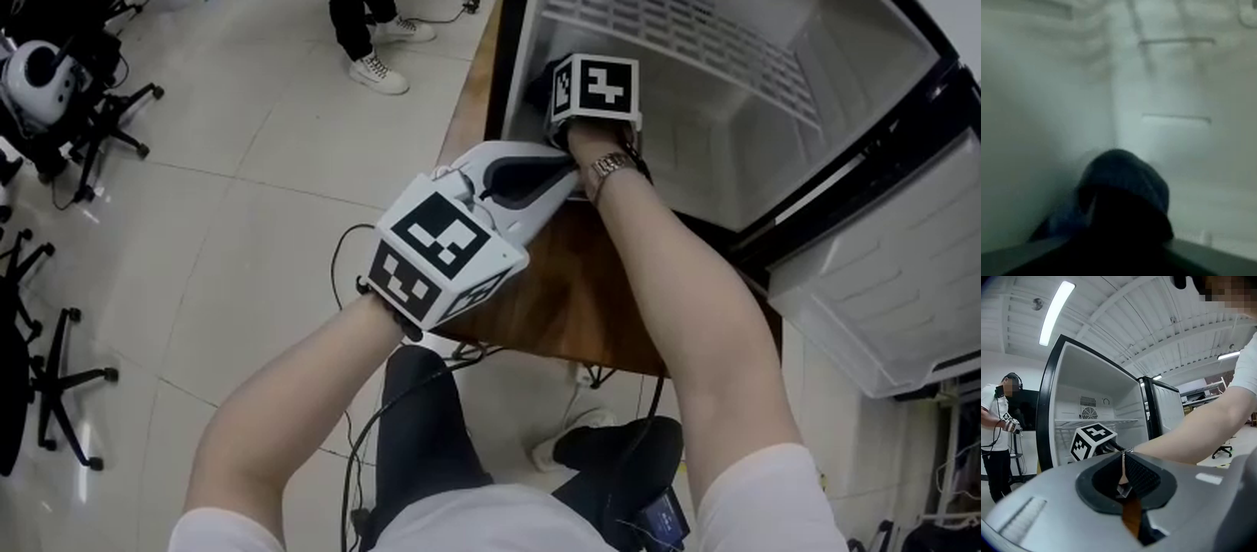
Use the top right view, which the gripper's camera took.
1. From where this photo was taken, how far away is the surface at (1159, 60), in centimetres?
13.7 cm or so.
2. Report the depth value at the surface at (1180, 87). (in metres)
Roughly 0.139 m from the viewpoint.
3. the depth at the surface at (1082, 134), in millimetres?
About 142 mm.
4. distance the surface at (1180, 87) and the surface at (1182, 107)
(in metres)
Close to 0.016 m.
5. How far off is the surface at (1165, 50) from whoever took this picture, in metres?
Looks like 0.132 m.
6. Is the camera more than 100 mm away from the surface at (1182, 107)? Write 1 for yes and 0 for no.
1
